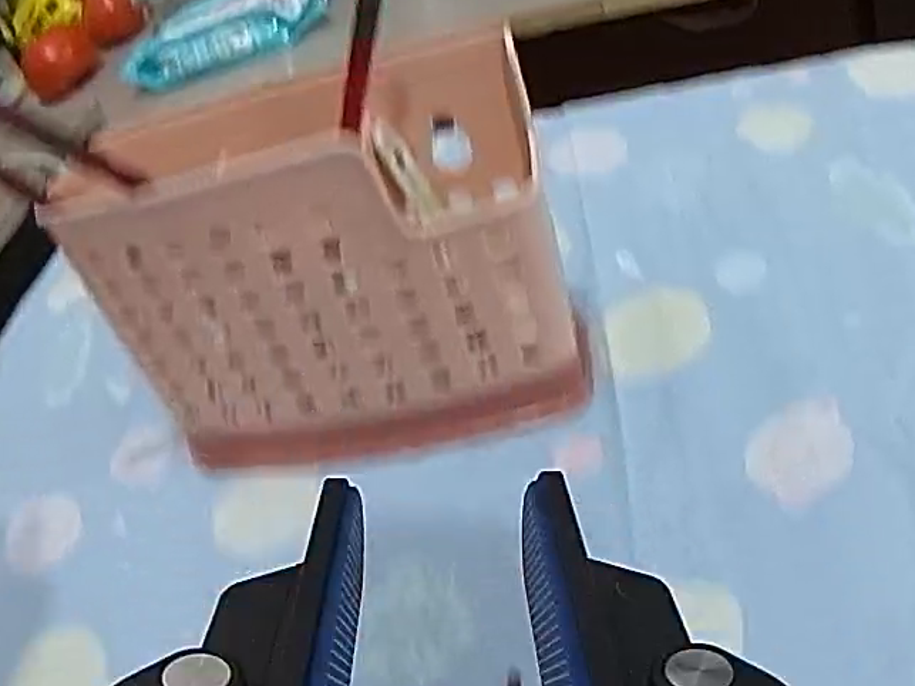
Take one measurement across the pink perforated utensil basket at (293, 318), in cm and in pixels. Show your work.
Physical size ≈ 15.5 cm
Edges: (265, 85), (357, 454)
Size in pixels = sqrt((357 - 265)^2 + (454 - 85)^2) = 380 px
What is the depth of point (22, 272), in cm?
65.3
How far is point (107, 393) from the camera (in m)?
0.454
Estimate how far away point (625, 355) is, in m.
0.367
